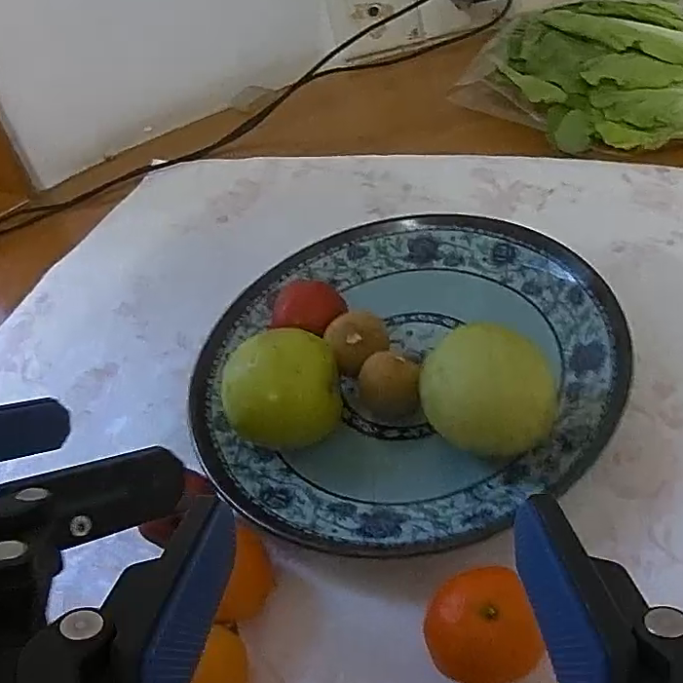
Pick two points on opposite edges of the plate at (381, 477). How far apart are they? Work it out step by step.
True size ≈ 17.2 cm
Edges: (189, 412), (634, 359)
Size in pixels = sqrt((634 - 189)^2 + (412 - 359)^2) = 448 px
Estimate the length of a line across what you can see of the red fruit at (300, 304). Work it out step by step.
True size ≈ 3.0 cm
Edges: (274, 300), (344, 313)
Size in pixels = sqrt((344 - 274)^2 + (313 - 300)^2) = 71 px
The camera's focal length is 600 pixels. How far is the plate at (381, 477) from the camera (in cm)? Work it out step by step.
Depth = focal length * true size / size in pixels = 600 * 17.2 / 448 = 23.0 cm
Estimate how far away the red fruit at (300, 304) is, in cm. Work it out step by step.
Depth = focal length * true size / size in pixels = 600 * 3.0 / 71 = 25.4 cm
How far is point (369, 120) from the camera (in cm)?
44.9
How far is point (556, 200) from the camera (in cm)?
31.9
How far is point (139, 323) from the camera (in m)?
0.312
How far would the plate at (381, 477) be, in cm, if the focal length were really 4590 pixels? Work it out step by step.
Depth = focal length * true size / size in pixels = 4590 * 17.2 / 448 = 176.2 cm
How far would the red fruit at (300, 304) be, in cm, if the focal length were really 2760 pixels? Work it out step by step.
Depth = focal length * true size / size in pixels = 2760 * 3.0 / 71 = 116.6 cm
